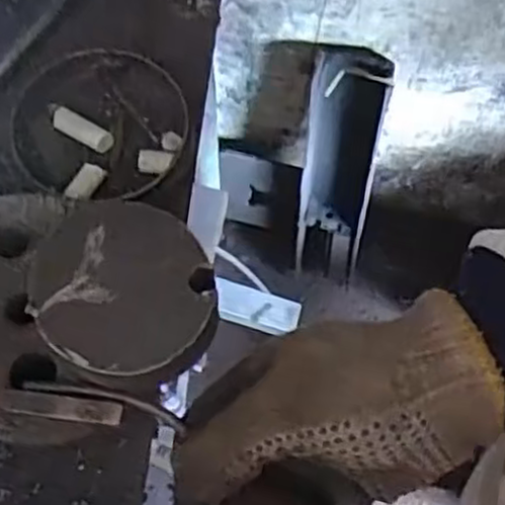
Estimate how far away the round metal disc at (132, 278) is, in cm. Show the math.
Endpoints: (27, 288), (216, 288)
Real size: about 7.4 cm
Size in the image = 216 - 27 = 189 px
Focal length: about 740 px
Distance = focal length * real size / size in the image = 740 * 7.4 / 189 = 29.0 cm
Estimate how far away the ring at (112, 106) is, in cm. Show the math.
Endpoints: (8, 123), (189, 123)
Real size: about 9.5 cm
Size in the image = 189 - 8 = 181 px
Distance = focal length * real size / size in the image = 740 * 9.5 / 181 = 38.8 cm
